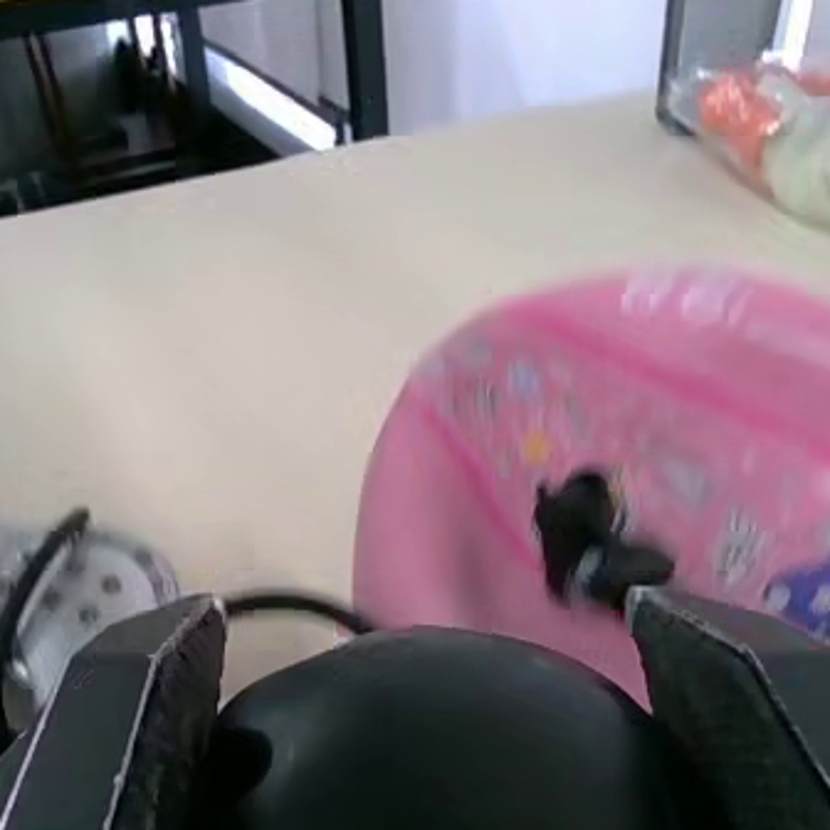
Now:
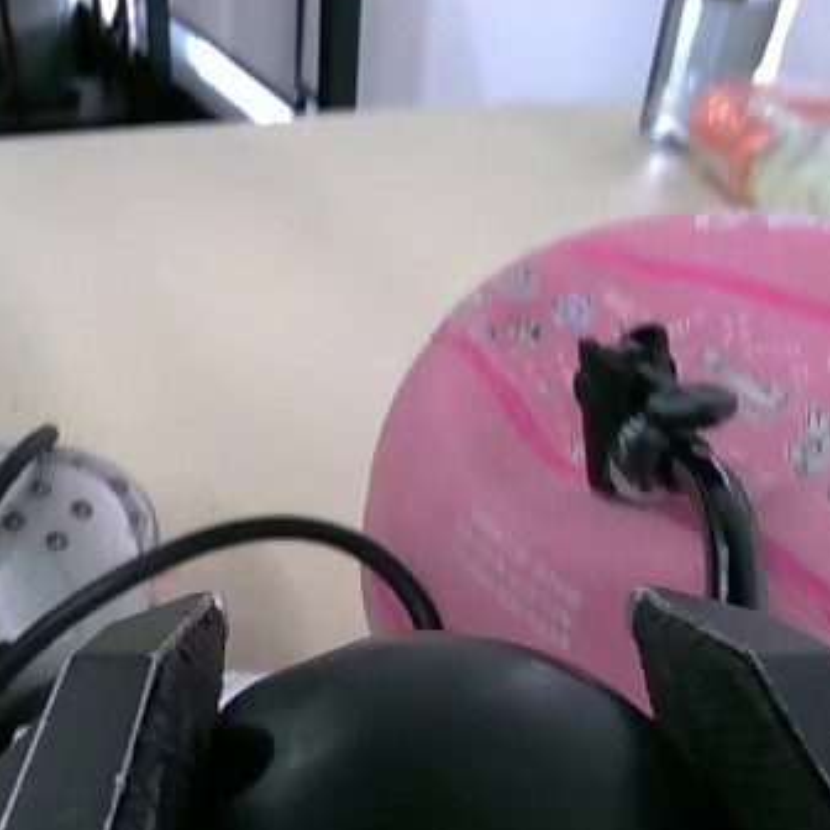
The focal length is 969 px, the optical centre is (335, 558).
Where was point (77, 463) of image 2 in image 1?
[106, 540]
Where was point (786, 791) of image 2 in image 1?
on the gripper
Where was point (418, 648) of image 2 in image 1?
on the gripper
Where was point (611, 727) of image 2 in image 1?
on the gripper
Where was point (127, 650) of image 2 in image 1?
on the gripper
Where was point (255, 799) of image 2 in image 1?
on the gripper
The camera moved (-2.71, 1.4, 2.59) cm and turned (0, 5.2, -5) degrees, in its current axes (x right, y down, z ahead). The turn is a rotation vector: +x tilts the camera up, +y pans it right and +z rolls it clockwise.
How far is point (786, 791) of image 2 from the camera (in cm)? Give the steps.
Same point in image 1: it moves with the camera, so can't triangulate
Depth by eye: about 6.6 cm
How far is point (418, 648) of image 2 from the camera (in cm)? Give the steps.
Same point in image 1: it moves with the camera, so can't triangulate
Depth by eye: about 8.5 cm
